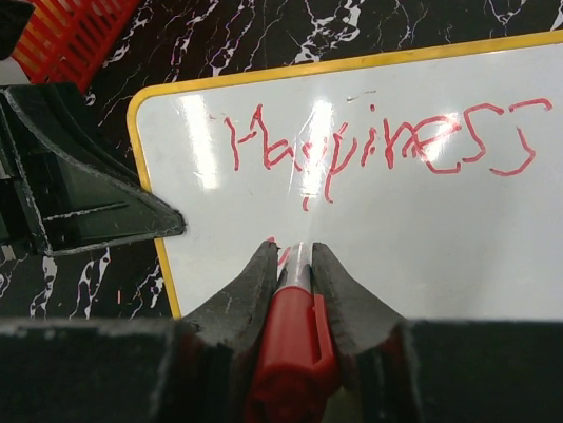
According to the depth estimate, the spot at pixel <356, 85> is 20.4 cm from the camera.
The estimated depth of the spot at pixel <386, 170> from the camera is 21.3 cm.
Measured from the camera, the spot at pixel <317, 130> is 21.5 cm away.
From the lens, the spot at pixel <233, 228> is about 24.1 cm away.
